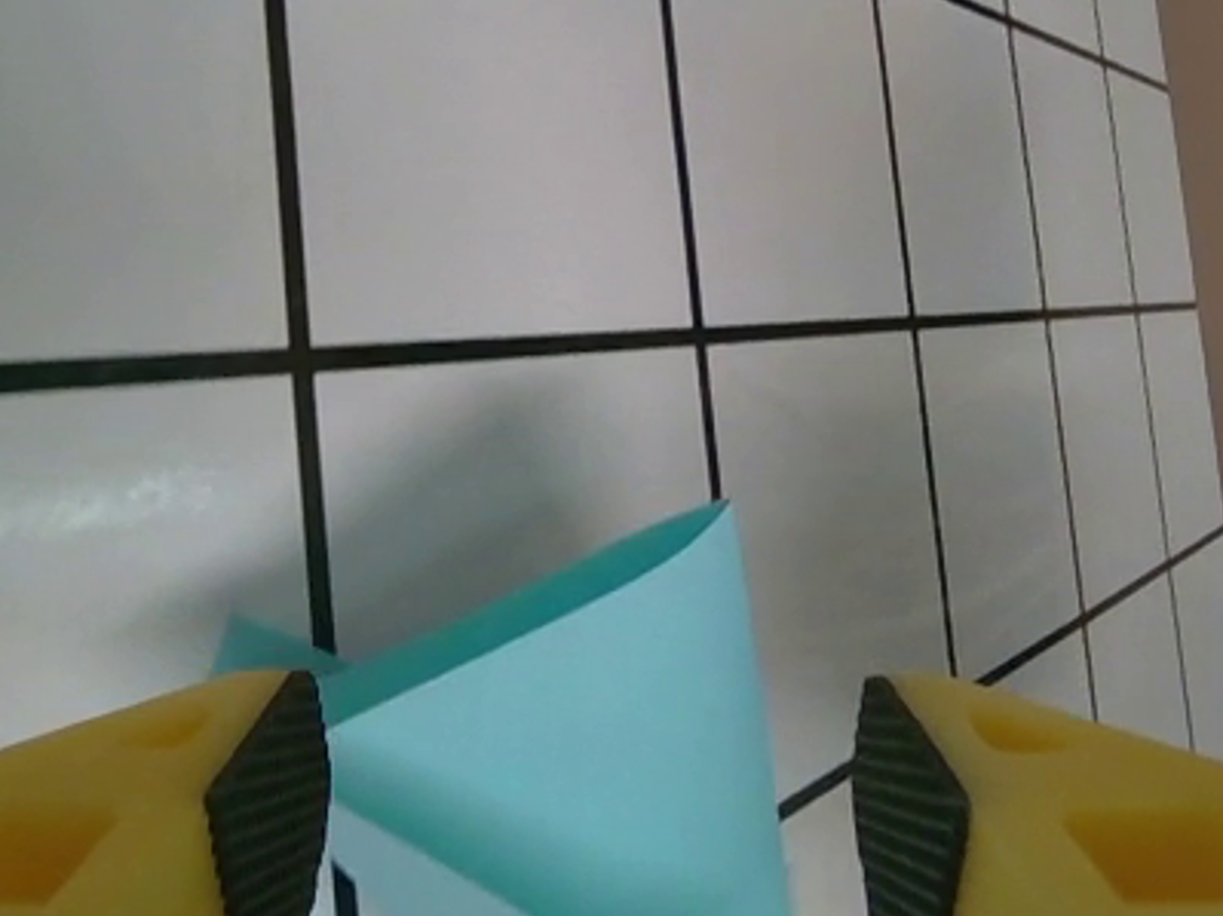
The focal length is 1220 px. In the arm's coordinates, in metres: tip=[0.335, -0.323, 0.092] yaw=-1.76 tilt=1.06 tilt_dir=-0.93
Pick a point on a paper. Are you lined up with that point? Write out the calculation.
Paper: at (556, 791)
Going straight down, the gripper lands at: (64, 672)
Error right in the image: about 0.056 m
Error up in the image: about -0.017 m
Image right, in the arm's axes = (cos(yaw), sin(yaw)) = (cos(-1.76), sin(-1.76)) = (-0.188, -0.982)
Image up, in the arm's axes = (-sin(yaw), cos(yaw)) = (0.982, -0.188)
Move = error right * image right + error up * image up = 0.056 * (-0.188, -0.982) + (-0.017) * (0.982, -0.188) = (-0.027, -0.052) m
New position = tip + move = (0.335, -0.323) + (-0.027, -0.052) = (0.308, -0.375) m
Distance to move = sqrt((-0.027)^2 + (-0.052)^2) = 0.059 m
Lined up (within 0.02 m)? 0.059 >= 0.02, so no
